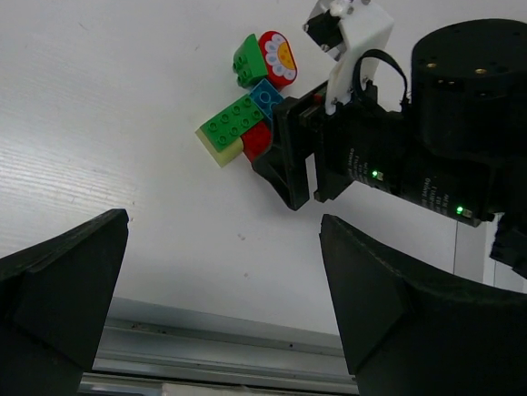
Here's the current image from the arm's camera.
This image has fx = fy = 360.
1. Edge to edge, how wide is the small green brick @ <243, 114>, in cm? No need to be exact.
3
2. I want to know how far the small green brick @ <243, 114> is from the camera. (Unit: cm) No need to be exact.
37
